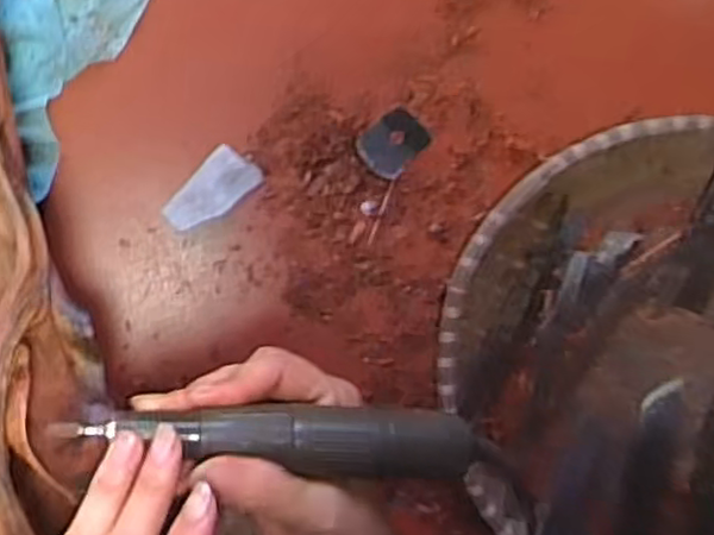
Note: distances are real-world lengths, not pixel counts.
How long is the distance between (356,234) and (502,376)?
136 mm

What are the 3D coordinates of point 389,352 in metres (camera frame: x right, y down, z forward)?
(0.020, 0.058, 0.584)

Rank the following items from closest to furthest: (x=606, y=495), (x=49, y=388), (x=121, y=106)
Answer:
1. (x=49, y=388)
2. (x=121, y=106)
3. (x=606, y=495)

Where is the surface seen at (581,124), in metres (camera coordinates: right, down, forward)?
(0.150, -0.100, 0.589)

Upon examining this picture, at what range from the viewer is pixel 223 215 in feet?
1.803

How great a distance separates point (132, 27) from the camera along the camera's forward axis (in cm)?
53.5

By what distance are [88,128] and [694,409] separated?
46.0cm

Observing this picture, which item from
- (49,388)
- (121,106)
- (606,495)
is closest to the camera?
(49,388)

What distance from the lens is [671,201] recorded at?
1.978 feet

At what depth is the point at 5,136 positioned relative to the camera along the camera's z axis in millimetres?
381

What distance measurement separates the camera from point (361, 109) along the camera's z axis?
0.569 meters

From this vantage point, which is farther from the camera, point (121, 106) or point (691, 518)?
point (691, 518)

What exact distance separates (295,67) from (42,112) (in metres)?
0.179

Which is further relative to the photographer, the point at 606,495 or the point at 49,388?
the point at 606,495

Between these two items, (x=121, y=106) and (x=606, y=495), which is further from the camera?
(x=606, y=495)

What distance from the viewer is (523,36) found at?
60.6 cm

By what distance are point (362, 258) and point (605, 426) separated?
7.93 inches

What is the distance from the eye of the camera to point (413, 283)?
57.8 cm

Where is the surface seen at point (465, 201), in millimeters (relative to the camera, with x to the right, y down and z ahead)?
(73, -48, 591)

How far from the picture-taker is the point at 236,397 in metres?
0.327

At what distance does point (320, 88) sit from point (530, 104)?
0.497ft

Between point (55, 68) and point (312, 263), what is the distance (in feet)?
0.725

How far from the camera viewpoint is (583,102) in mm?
597
